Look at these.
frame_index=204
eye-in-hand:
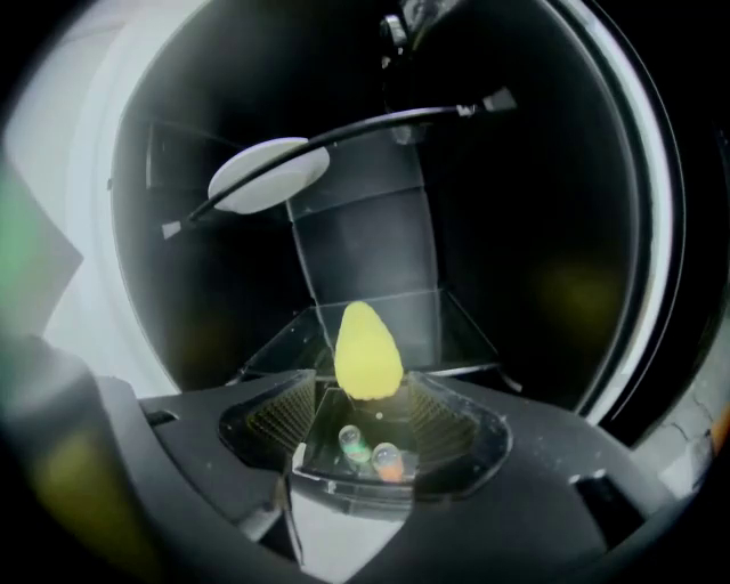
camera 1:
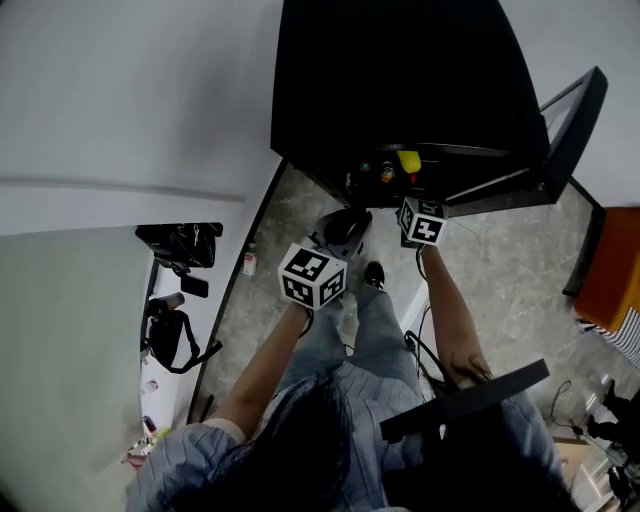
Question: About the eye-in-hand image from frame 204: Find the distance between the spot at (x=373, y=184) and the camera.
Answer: 29.5 centimetres.

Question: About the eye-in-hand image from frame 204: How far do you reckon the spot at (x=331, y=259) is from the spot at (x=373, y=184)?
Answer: 17.3 centimetres.

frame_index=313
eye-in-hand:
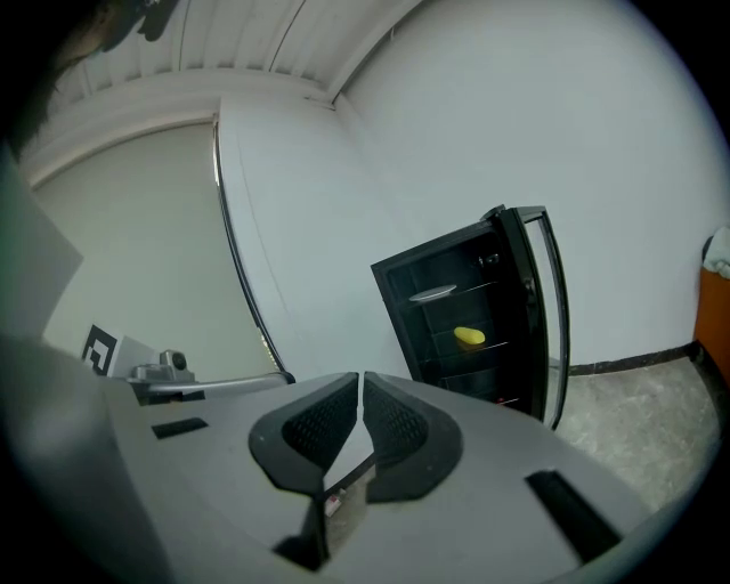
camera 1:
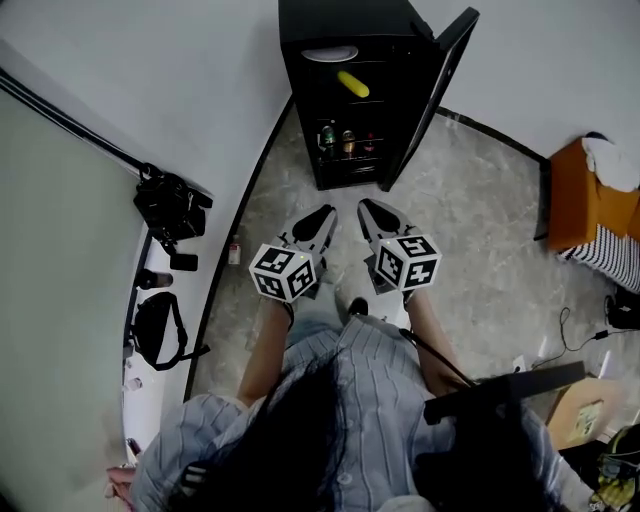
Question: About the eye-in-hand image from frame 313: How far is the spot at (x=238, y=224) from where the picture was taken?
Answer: 62.9 centimetres.

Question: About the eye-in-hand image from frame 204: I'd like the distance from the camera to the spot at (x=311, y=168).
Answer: 15.2 centimetres.

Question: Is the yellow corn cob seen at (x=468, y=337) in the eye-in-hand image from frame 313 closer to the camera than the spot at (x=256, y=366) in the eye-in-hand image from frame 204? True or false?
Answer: False.

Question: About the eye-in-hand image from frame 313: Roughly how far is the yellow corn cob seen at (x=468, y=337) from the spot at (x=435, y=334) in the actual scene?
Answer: 22.7 centimetres.

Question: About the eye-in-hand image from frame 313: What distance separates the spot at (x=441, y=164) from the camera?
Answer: 85.0 centimetres.

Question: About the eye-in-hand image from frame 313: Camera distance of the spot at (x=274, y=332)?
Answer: 64.6 centimetres.

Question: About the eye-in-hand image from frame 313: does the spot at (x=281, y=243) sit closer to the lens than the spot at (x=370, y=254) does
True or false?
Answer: True.

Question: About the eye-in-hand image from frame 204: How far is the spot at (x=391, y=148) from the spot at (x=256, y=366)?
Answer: 42.3 centimetres.

